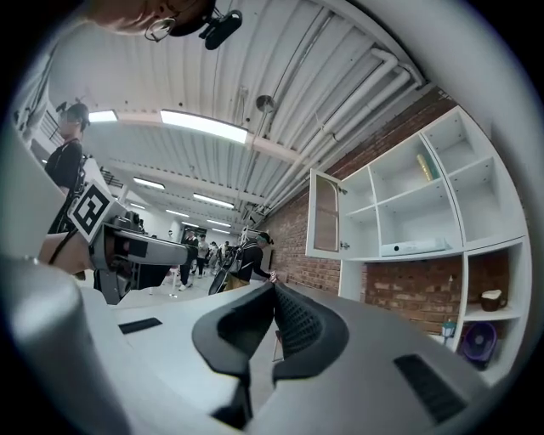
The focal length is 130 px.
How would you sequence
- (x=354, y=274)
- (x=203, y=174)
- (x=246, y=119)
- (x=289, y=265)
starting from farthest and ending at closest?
(x=203, y=174) > (x=289, y=265) > (x=246, y=119) > (x=354, y=274)

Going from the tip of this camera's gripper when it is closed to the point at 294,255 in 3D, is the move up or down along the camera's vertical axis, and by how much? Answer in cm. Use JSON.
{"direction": "down", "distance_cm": 64.2}

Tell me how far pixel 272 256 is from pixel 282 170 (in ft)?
6.965

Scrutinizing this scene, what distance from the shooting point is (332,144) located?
1354 millimetres

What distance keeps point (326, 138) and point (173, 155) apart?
341.8 cm

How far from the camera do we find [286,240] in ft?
8.852

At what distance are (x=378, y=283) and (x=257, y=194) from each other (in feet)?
12.154

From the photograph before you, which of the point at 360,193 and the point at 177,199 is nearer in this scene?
the point at 360,193

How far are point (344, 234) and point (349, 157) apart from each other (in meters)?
1.122

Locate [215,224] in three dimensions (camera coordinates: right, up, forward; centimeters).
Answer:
(-227.7, -32.4, 471.0)

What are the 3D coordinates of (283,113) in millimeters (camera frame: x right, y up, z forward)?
(127, 1412, 1477)

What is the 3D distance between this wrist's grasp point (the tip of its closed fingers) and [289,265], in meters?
2.347

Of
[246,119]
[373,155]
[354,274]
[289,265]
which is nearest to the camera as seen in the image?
[354,274]

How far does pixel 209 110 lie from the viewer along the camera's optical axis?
1.488 m

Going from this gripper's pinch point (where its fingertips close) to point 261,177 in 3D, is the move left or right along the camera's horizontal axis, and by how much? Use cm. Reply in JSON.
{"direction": "left", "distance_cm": 31.0}

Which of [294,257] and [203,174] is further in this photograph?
[203,174]

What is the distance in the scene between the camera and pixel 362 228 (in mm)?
983

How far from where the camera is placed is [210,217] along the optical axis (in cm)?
476.3

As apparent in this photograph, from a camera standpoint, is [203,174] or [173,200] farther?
[173,200]

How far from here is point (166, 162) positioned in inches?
110.75

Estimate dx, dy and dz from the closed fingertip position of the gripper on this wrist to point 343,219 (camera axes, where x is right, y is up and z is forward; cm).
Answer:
(55.4, 2.7, 82.9)

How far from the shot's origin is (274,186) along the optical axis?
11.006 feet

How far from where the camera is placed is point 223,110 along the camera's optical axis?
1493 mm

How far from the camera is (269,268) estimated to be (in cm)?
318.8

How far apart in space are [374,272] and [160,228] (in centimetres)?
697.4

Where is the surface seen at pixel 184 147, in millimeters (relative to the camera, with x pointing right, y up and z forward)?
(-1957, 1514, 2276)

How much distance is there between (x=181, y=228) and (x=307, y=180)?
5.544 metres
